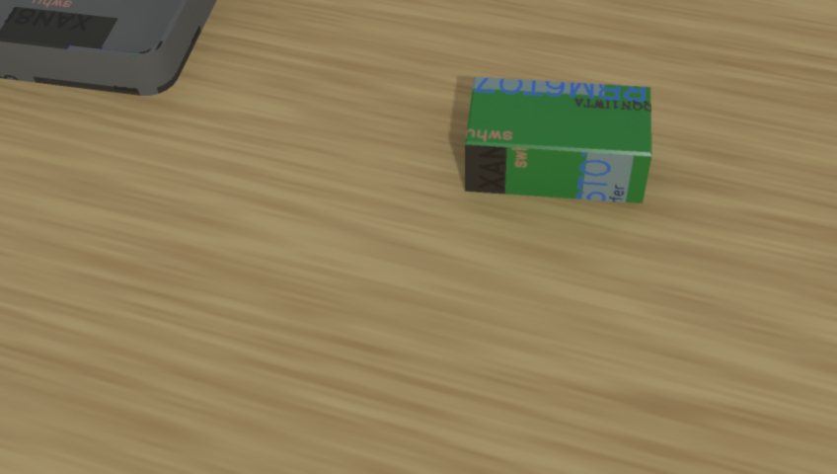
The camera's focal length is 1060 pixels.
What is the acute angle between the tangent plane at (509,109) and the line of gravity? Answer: 90°
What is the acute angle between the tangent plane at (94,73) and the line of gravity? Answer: 0°
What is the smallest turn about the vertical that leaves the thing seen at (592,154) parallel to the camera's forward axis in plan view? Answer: 80°
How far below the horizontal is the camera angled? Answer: 52°
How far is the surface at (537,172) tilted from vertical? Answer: 0°
